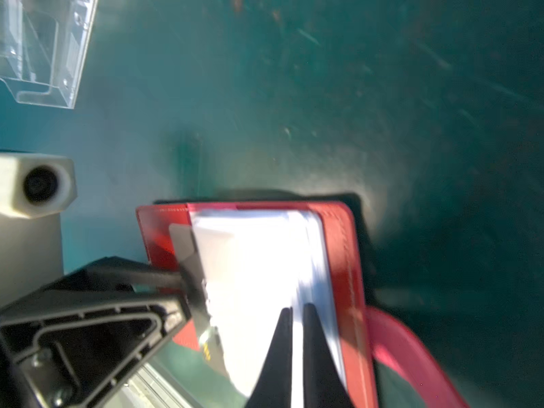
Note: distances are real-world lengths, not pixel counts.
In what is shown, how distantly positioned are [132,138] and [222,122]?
3.57 inches

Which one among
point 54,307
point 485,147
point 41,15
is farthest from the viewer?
point 41,15

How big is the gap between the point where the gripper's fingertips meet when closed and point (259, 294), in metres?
0.024

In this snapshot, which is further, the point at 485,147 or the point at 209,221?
the point at 209,221

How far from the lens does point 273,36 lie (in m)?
0.083

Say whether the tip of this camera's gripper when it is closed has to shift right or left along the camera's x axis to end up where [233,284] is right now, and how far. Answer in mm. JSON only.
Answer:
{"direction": "left", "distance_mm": 28}

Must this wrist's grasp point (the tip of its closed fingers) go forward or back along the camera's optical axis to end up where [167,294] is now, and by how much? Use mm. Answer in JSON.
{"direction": "forward", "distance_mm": 49}

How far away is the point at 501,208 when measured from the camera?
0.190ft

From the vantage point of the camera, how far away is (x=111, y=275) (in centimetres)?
15.4

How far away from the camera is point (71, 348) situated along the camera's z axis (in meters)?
0.127

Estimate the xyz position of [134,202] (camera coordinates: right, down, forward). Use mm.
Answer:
(-108, -1, 189)

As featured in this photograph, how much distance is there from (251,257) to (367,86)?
83mm

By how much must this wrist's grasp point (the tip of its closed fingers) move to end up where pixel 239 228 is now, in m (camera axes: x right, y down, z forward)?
(-0.023, -0.037, 0.016)

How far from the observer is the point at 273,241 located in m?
0.102

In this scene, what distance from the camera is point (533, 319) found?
0.197 ft

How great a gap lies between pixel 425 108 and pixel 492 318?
63 millimetres

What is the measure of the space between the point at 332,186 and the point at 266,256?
44mm

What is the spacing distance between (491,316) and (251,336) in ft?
0.346

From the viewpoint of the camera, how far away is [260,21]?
85 millimetres

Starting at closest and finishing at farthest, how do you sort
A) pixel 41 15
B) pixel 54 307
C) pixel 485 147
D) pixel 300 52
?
pixel 485 147 < pixel 300 52 < pixel 54 307 < pixel 41 15

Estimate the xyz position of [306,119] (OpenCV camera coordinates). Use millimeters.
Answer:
(13, -30, 84)

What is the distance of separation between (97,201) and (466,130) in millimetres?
287

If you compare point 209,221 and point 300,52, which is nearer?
point 300,52

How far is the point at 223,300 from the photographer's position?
0.440 ft

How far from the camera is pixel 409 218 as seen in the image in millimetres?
72

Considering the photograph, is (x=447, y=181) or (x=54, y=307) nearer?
(x=447, y=181)

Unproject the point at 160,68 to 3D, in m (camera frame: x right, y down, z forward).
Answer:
(-0.060, -0.069, 0.126)
